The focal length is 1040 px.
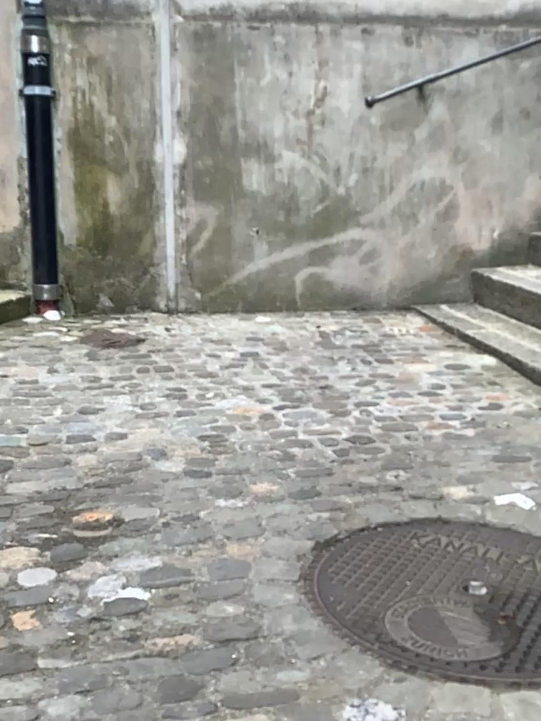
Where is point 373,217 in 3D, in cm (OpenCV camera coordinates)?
(48, -67, 484)

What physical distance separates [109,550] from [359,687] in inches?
29.8

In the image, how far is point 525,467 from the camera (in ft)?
9.58

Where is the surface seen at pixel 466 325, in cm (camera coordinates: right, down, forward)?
(83, -15, 436)

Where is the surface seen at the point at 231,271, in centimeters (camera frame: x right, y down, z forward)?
(-18, -41, 474)

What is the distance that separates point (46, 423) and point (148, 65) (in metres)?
2.03

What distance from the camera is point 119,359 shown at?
12.7ft

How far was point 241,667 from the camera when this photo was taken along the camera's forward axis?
192 centimetres

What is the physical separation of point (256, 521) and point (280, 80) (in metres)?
2.71

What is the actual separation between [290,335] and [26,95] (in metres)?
1.55

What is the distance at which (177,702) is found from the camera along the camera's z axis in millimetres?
1810

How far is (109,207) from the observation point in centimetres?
459

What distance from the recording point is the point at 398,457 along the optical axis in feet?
9.76

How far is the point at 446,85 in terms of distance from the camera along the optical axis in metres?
4.81

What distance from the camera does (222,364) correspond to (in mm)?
3851

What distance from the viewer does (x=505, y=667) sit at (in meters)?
1.92

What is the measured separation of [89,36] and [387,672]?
135 inches
